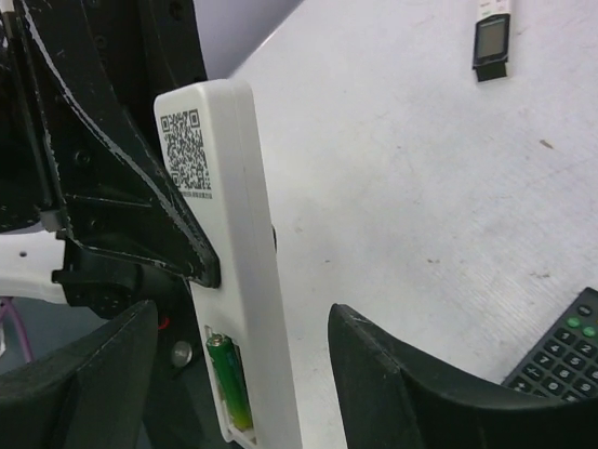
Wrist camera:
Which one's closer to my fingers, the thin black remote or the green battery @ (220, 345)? green battery
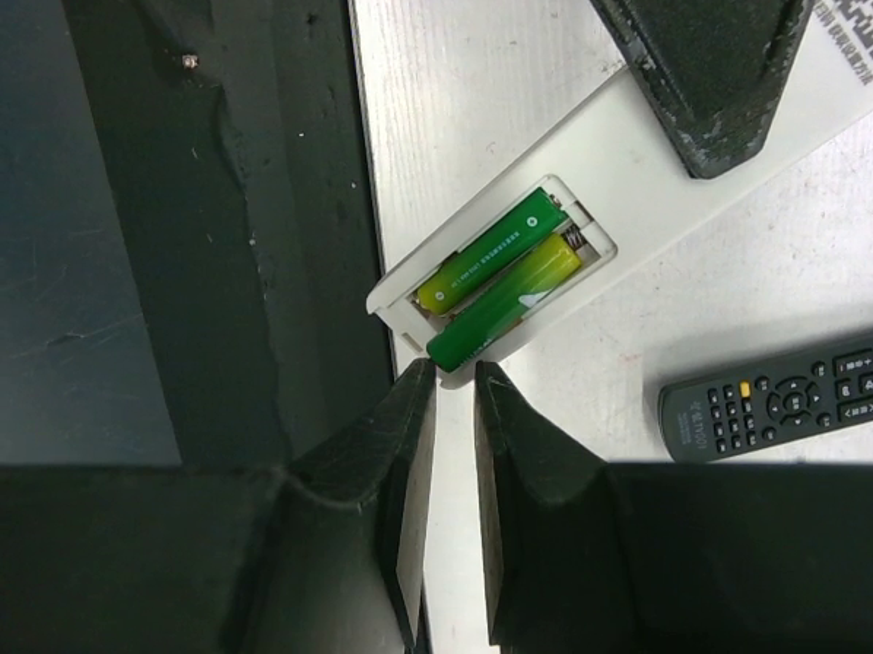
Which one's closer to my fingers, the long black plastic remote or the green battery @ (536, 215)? green battery
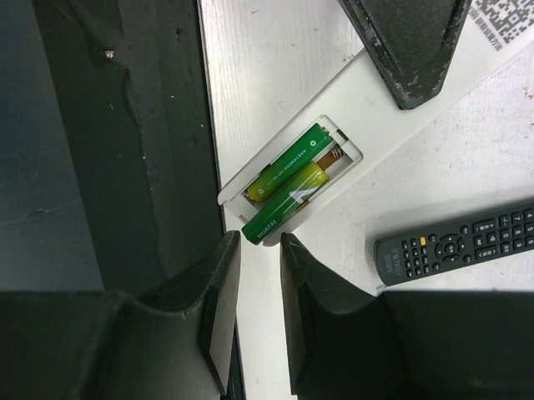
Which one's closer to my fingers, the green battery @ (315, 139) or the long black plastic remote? green battery
